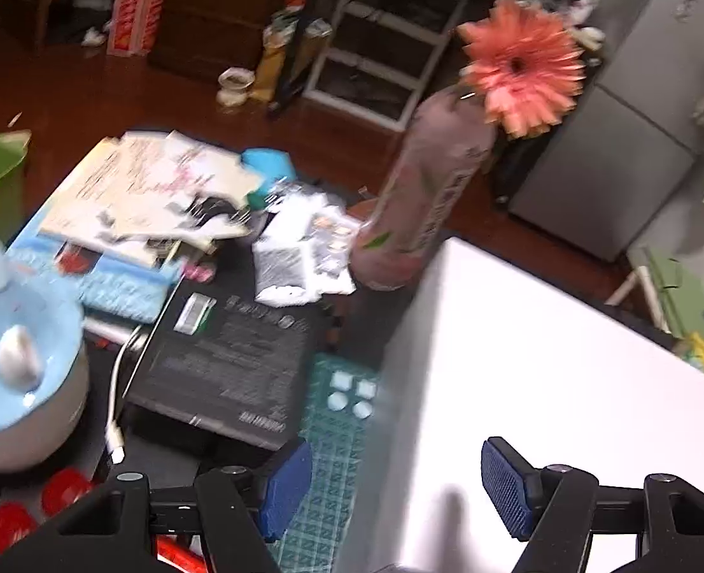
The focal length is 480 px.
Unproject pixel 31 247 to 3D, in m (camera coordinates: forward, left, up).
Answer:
(0.286, 0.233, 0.034)

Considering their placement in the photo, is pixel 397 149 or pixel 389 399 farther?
pixel 397 149

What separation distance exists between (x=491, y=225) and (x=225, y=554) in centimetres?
168.3

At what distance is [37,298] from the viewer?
0.198 m

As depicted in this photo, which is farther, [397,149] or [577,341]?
[397,149]

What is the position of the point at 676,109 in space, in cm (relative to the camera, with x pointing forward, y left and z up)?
(125.5, -107.5, 64.3)

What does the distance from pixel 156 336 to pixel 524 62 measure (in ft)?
0.971

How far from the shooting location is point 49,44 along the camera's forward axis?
1634mm

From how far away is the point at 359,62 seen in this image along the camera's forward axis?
1773mm

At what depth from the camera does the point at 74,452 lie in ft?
0.777

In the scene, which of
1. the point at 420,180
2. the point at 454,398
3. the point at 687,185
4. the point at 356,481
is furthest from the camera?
the point at 687,185

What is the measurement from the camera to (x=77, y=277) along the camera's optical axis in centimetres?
28.5

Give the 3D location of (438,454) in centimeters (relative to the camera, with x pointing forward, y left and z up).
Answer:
(18.6, -3.5, -7.0)

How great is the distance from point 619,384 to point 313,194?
1.120 ft

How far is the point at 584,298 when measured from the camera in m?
0.557

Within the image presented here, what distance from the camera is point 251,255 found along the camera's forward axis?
398 mm

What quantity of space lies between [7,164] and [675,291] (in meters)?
1.668

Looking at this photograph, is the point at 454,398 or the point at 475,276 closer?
the point at 454,398

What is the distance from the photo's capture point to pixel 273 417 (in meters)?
0.254

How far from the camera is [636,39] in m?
1.158

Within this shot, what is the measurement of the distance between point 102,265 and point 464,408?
0.831 feet

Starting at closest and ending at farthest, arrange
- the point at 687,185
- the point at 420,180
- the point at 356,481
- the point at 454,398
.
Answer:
the point at 454,398 < the point at 356,481 < the point at 420,180 < the point at 687,185

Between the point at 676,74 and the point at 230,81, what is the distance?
5.104 ft
